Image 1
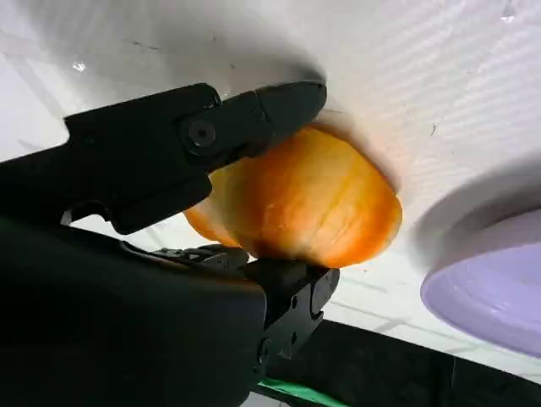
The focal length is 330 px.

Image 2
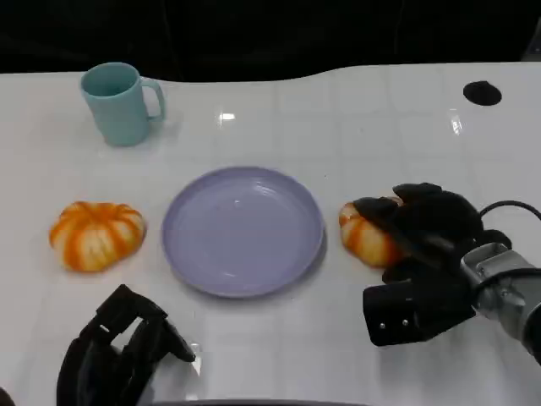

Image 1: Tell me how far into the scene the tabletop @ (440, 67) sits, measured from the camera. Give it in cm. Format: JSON {"estimate_cm": 10.0}
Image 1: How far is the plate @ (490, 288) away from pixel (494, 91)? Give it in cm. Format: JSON {"estimate_cm": 14.9}
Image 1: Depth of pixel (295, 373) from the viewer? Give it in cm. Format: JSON {"estimate_cm": 65.0}
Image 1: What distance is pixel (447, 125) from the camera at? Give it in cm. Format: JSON {"estimate_cm": 11.7}
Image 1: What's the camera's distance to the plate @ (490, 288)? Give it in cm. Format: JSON {"estimate_cm": 20.2}
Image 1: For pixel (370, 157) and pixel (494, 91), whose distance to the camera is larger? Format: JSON {"estimate": "pixel (370, 157)"}
